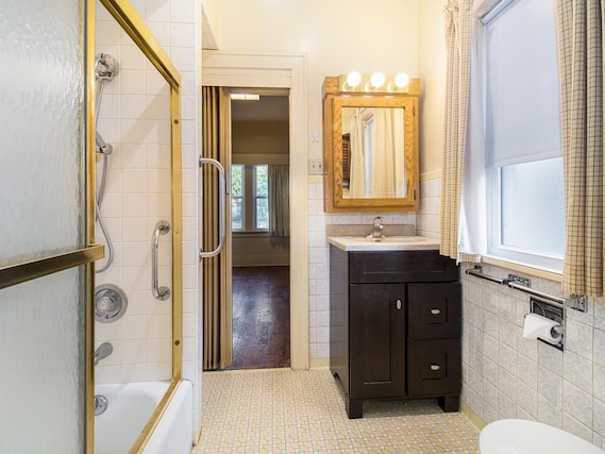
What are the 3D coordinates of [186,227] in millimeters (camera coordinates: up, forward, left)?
(0, 1454, 576)

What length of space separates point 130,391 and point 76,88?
127cm

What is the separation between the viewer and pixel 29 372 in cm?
61

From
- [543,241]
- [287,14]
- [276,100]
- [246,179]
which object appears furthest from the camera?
[246,179]

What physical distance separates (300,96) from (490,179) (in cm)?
133

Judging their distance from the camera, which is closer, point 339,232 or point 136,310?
point 136,310

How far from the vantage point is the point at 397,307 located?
1664 mm

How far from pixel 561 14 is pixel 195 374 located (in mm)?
2012

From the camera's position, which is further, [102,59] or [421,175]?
[421,175]

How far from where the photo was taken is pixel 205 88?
2111 mm

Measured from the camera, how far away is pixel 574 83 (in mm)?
946

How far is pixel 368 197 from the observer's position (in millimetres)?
2127

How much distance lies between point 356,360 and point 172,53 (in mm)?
1841

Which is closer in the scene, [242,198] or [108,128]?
[108,128]

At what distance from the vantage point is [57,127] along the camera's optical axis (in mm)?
667

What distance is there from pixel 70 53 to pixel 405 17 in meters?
2.31

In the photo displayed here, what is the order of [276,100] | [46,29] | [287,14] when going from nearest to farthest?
1. [46,29]
2. [287,14]
3. [276,100]

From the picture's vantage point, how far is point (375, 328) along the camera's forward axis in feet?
5.42

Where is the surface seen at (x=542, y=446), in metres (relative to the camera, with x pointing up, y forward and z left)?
(-0.62, 0.88, -0.68)

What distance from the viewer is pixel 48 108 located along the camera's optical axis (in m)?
0.64

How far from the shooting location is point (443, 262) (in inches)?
67.1

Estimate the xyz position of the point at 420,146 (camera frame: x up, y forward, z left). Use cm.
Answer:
(58, 220, -85)

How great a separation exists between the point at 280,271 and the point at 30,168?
17.4ft
